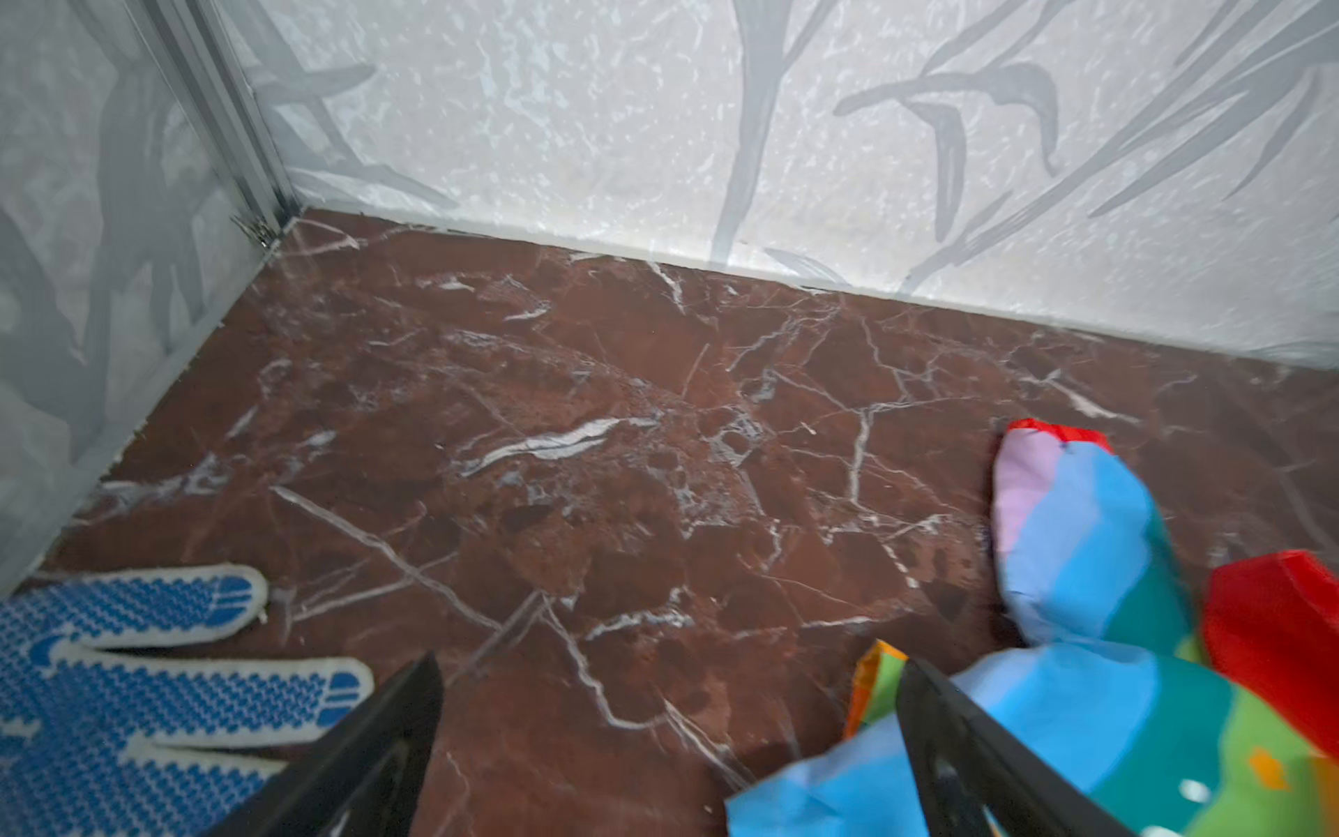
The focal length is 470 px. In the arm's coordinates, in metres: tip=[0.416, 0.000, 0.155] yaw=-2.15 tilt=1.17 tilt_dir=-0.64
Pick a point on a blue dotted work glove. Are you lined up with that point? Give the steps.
Blue dotted work glove: pixel (114, 725)
Spot straight below the gripper: (614, 772)
Gap right in the image ~ -0.193 m
Gap up in the image ~ 0.012 m
Image right, in the arm's axes = (cos(yaw), sin(yaw)) = (cos(-2.15), sin(-2.15)) = (-0.547, -0.837)
Image up, in the arm's axes = (-sin(yaw), cos(yaw)) = (0.837, -0.547)
Move = gap right * image right + gap up * image up = -0.193 * (-0.547, -0.837) + 0.012 * (0.837, -0.547) = (0.116, 0.155) m
Target = tip + move = (0.416, 0.000) + (0.116, 0.155) = (0.532, 0.155) m
Length of the move = sqrt(0.116**2 + 0.155**2) = 0.194 m
Lined up (within 0.02 m)? 0.194 >= 0.02, so no
